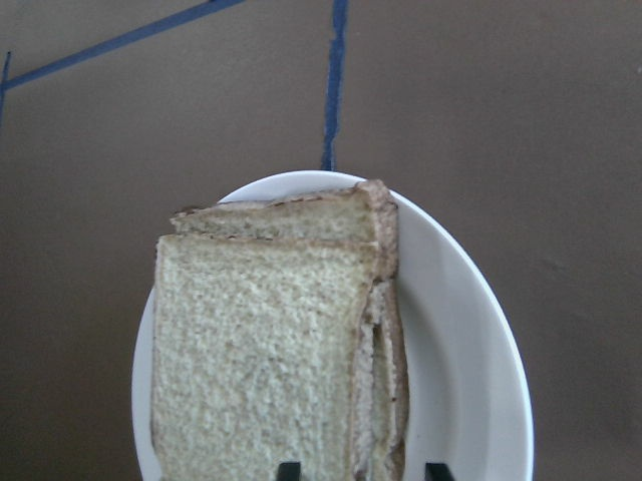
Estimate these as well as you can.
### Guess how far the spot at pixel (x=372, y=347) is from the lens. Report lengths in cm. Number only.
17.5

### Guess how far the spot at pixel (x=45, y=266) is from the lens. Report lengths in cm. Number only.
38.9

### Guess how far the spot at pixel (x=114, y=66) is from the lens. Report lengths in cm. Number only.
36.7

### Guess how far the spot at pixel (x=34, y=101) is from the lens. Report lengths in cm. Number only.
43.3

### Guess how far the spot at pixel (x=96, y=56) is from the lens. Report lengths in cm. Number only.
38.2

